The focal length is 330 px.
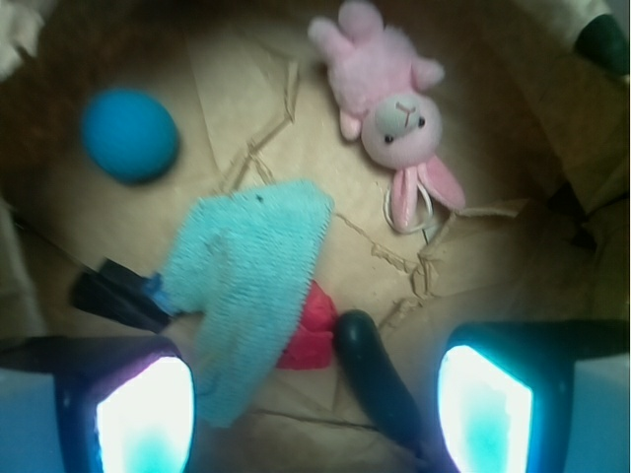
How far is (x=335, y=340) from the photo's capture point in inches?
5.90

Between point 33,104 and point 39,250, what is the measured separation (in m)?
0.076

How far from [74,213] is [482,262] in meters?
0.221

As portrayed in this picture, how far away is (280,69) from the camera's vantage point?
0.179m

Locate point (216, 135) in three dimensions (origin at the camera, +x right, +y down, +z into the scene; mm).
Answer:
(-45, -58, 176)

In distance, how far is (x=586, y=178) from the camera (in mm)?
113

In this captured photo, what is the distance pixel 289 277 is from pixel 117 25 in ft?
0.547

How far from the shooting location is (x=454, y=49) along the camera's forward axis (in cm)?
15.0

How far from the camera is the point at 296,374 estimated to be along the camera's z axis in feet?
0.563

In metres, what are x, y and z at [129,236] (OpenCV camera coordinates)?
(-0.091, -0.003, 0.171)

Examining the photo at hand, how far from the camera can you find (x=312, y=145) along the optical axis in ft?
0.587

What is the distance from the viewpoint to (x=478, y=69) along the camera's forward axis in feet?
0.486

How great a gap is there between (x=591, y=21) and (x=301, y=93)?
0.131m

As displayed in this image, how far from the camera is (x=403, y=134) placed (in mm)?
144

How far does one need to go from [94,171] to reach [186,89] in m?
0.068

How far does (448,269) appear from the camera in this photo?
0.172 meters

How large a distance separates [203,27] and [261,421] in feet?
0.723

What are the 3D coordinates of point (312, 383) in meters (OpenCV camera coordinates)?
(0.007, 0.076, 0.172)
